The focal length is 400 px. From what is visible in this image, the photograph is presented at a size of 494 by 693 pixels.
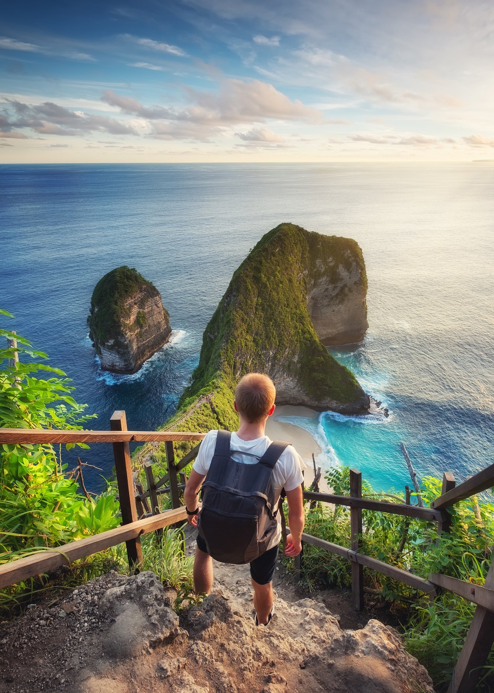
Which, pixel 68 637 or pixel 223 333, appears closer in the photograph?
pixel 68 637

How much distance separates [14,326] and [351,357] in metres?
43.5

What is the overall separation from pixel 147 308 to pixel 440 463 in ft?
111

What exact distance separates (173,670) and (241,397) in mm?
1683

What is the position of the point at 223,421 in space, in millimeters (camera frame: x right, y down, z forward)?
(-1609, 5196, 27391)

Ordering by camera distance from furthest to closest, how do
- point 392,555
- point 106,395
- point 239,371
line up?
point 106,395, point 239,371, point 392,555

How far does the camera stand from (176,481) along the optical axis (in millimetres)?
4637

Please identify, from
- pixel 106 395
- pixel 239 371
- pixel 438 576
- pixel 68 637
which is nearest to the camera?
pixel 68 637

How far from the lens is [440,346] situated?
159ft

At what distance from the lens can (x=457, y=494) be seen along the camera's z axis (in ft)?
9.08

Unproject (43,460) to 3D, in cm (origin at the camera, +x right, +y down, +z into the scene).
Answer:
(-158, 88, 306)

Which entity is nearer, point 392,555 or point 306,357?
point 392,555

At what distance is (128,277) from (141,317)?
15.2ft

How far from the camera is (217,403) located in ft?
90.2

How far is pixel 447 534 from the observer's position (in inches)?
120

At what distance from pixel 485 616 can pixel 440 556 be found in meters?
0.83

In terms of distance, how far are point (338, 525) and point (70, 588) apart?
374 centimetres

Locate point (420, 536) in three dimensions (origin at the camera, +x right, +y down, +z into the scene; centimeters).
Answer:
(173, 190, 394)

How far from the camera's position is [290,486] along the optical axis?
2.56 metres

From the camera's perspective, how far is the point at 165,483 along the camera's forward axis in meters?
6.79

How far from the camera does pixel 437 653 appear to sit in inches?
104

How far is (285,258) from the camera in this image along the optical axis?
4003 centimetres

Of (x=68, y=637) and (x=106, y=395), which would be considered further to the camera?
(x=106, y=395)
